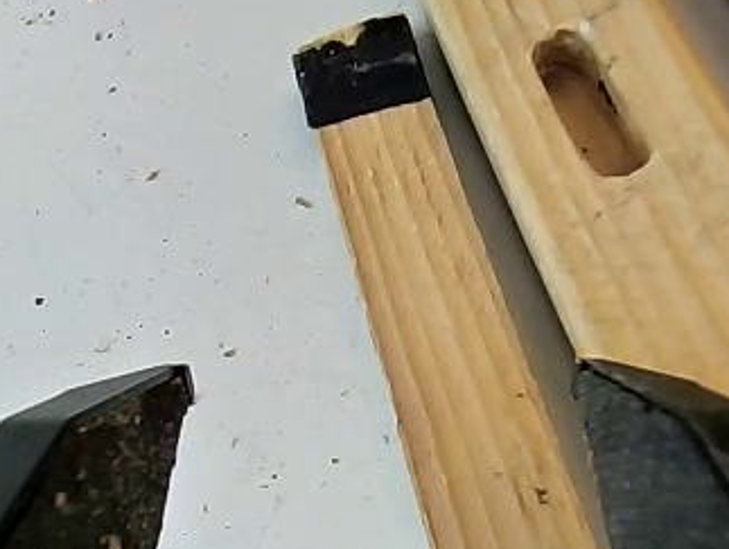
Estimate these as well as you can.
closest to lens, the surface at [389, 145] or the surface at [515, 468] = The surface at [515, 468].
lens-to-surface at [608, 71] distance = 14.1 cm.
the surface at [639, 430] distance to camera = 7.7 cm.
